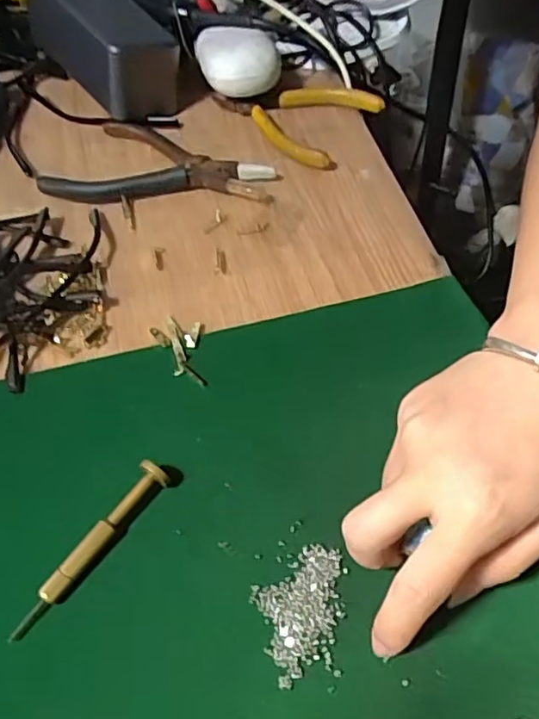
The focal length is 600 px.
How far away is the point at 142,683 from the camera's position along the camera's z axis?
0.742 feet

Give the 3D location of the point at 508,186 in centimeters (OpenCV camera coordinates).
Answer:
(51.2, -34.9, 131.2)

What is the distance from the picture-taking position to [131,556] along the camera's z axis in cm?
26.2

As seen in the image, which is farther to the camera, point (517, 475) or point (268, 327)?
point (268, 327)

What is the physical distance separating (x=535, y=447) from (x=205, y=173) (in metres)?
0.299

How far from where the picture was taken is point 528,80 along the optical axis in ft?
4.048

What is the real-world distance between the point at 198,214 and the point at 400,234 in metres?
0.132

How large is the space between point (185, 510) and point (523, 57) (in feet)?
4.185

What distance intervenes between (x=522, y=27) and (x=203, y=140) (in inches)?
44.75

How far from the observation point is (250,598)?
0.244 metres

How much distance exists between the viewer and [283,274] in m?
0.371

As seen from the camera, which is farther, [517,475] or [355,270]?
[355,270]

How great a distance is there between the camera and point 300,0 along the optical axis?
53.9 cm

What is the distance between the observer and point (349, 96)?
46.6cm

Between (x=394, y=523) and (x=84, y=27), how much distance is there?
1.324 ft

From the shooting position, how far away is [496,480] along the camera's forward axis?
0.199 meters

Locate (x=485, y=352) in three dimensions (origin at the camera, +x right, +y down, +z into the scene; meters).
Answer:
(0.085, 0.000, 0.232)

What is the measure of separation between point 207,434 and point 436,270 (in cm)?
16.9

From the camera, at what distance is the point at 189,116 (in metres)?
0.479

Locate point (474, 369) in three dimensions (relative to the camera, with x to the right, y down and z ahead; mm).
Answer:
(80, 6, 228)
